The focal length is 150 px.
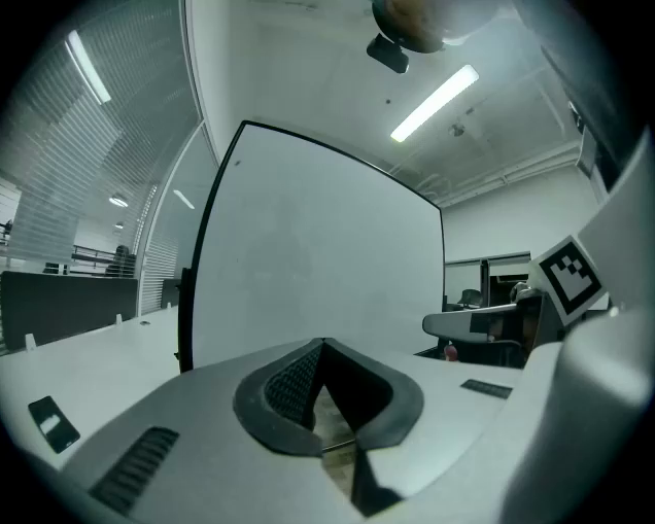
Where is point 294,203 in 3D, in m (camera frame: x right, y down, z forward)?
(-0.098, -0.173, 0.435)

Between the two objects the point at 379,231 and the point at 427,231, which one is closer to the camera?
the point at 379,231

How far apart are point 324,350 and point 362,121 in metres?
2.381

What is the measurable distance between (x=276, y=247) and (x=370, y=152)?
2.357 meters

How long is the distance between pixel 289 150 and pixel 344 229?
0.322 meters

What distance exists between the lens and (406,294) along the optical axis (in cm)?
59.7

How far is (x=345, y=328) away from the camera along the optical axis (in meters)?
0.468

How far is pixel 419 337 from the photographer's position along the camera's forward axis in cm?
62.0

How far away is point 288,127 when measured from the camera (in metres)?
1.766

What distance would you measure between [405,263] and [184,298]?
74.5 cm

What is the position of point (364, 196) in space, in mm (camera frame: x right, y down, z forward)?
(137, -248, 550)

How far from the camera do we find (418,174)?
6.861ft

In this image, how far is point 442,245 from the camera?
0.772m

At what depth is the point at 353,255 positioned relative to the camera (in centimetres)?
50.4

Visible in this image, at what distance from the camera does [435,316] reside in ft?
0.500

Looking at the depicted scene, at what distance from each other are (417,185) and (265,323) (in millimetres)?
2843

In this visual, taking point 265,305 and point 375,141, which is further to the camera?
point 375,141

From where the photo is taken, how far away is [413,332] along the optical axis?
1.981 ft

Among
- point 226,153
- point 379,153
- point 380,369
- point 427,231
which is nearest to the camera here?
point 380,369

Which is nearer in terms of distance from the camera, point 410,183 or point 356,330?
point 356,330

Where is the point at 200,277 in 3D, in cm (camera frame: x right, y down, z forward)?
(-31.1, 3.8, 31.7)

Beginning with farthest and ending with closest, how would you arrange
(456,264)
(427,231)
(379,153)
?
1. (456,264)
2. (379,153)
3. (427,231)

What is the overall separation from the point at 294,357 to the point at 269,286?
336mm
